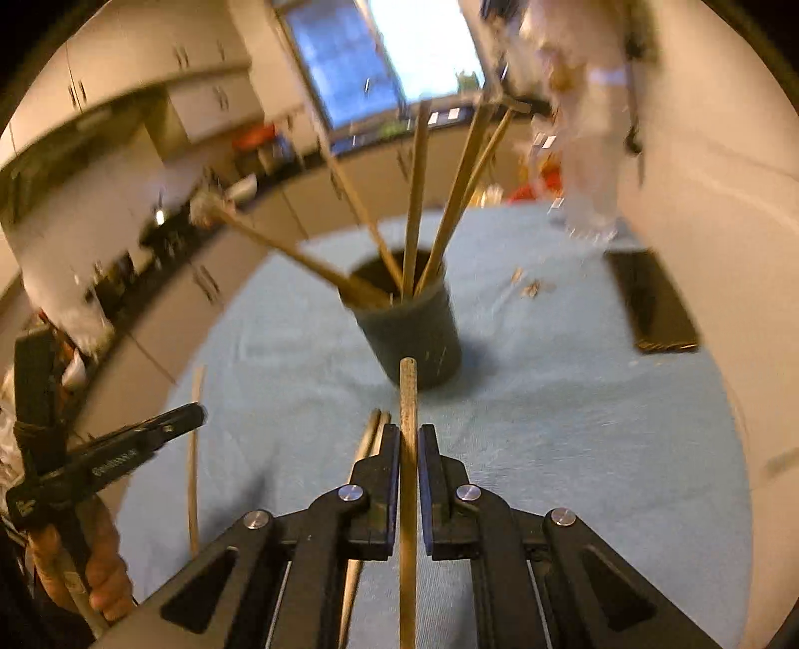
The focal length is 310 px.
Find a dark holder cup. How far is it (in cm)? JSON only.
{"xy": [417, 327], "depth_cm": 21.3}
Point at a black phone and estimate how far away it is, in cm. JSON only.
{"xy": [658, 318], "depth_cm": 21.8}
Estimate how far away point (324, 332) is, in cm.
35.7
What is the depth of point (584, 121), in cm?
59.2
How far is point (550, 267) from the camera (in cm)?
32.1
